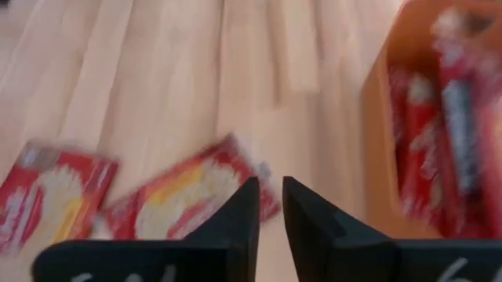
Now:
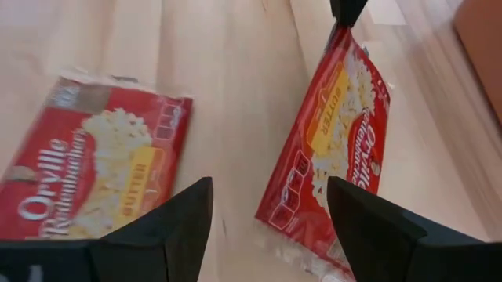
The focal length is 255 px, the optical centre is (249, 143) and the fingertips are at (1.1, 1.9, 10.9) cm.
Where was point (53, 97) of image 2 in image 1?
[22, 157]
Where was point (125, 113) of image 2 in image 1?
[67, 171]
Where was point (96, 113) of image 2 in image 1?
[47, 171]
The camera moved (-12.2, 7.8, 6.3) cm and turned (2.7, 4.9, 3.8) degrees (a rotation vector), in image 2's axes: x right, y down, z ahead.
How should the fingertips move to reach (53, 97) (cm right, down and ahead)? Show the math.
Same point in image 1: (22, 157)
Lens distortion: small
With the camera's turn undone = (22, 157) rotated by (-2.7, -4.9, -3.8) degrees = (-20, 188)
Parallax in y = 188 - 97 = 91 px
Pixels from centre = 188 - 143 = 45 px
Depth = (focal length × move down - pixels from centre × move ahead) / parallax = (255 × 7.8 - 45 × 6.3) / 91 = (1989 - 283.5) / 91 = 1705.5 / 91 = 18.7 cm
Right of the camera ≈ -14.6 cm
Down from the camera ≈ -3.4 cm
From the fingertips = (right, down, depth) - fingertips = (-14.6, -3.4, 18.7) - (1.1, 1.9, 10.9) = (-15.7, -5.3, 7.8) cm
Would the fingertips close on that exact spot? no
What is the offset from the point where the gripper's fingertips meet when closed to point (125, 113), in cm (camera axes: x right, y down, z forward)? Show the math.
Same point in image 1: (67, 171)
Lens distortion: small
With the camera's turn undone = (67, 171) rotated by (-2.7, -4.9, -3.8) degrees = (33, 199)
Parallax in x = 33 - 125 = -92 px
Pixels from centre = 33 - 249 = -216 px
Depth = (focal length × move right - pixels from centre × move ahead) / parallax = (255 × (-12.2) - (-216) × 6.3) / (-92) = (-3111 - (-1360.8)) / (-92) = -1750.2 / (-92) = 19.0 cm
Right of the camera ≈ -9.4 cm
Down from the camera ≈ -2.2 cm
From the fingertips = (right, down, depth) - fingertips = (-9.4, -2.2, 19.0) - (1.1, 1.9, 10.9) = (-10.5, -4.1, 8.1) cm
Would the fingertips close on that exact spot? no
